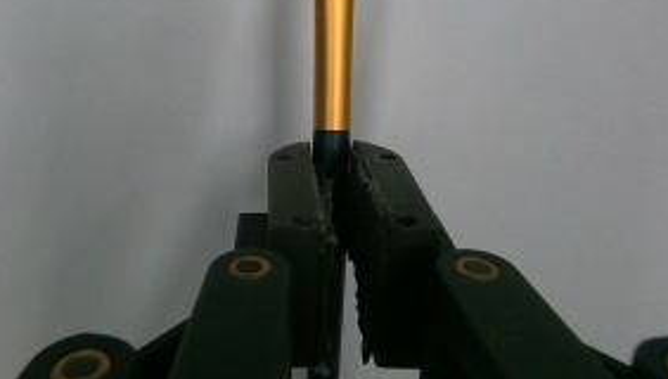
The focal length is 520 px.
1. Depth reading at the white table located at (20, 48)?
The depth of the white table located at (20, 48) is 4.8 in.
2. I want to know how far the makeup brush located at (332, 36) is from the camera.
The makeup brush located at (332, 36) is at a depth of 3.4 in.
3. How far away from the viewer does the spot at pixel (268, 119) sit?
As far as I can tell, the spot at pixel (268, 119) is 5.1 in from the camera.
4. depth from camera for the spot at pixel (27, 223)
The spot at pixel (27, 223) has a depth from the camera of 4.9 in.
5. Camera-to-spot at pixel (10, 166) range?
The z-distance from the camera to the spot at pixel (10, 166) is 4.8 in.
